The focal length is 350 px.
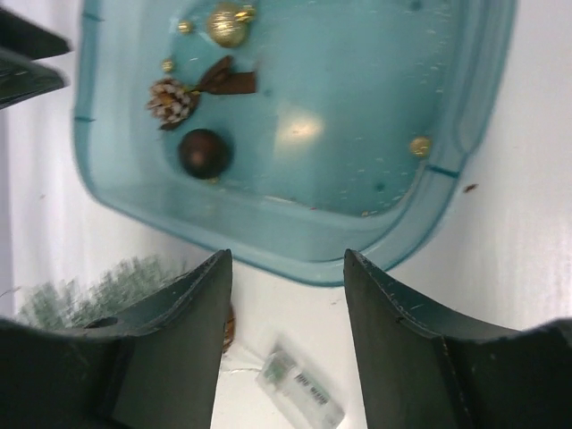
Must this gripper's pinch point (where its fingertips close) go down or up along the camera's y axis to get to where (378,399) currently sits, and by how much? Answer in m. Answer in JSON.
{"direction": "down", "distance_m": 0.030}

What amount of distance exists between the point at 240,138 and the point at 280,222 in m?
0.091

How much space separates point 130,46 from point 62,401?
1.319ft

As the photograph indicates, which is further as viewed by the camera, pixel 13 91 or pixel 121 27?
pixel 121 27

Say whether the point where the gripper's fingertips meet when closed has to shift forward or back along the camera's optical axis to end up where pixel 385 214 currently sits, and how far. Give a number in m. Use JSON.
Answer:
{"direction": "forward", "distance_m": 0.104}

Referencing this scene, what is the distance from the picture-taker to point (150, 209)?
0.284m

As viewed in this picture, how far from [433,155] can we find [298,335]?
204mm

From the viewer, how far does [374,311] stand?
0.300 ft

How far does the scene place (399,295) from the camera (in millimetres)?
93

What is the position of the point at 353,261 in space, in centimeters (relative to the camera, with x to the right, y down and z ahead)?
(2.3, 1.6, 12.6)

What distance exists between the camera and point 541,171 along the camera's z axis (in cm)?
20.1

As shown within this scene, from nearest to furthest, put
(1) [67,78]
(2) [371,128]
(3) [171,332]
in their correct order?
(3) [171,332] < (2) [371,128] < (1) [67,78]

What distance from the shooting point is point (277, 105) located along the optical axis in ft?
1.003

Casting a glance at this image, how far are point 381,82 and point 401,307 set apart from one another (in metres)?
0.210

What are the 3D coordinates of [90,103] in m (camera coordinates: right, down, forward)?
(-0.203, -0.116, 0.353)

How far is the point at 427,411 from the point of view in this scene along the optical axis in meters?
0.064

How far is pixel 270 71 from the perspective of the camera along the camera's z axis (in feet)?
1.013

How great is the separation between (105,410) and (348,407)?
267mm

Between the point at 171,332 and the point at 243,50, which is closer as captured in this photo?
the point at 171,332

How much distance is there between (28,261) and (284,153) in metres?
0.603

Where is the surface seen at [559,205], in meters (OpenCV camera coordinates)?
(0.153, -0.007, 0.196)

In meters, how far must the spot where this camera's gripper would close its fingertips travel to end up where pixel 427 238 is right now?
0.066

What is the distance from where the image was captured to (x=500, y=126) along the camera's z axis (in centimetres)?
21.1

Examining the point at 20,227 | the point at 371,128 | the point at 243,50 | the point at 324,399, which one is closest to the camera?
the point at 371,128

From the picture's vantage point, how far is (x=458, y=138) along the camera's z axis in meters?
0.153

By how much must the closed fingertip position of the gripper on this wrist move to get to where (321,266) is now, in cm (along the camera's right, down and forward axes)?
(1.8, 1.1, 4.4)

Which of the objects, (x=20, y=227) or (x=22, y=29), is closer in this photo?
(x=22, y=29)
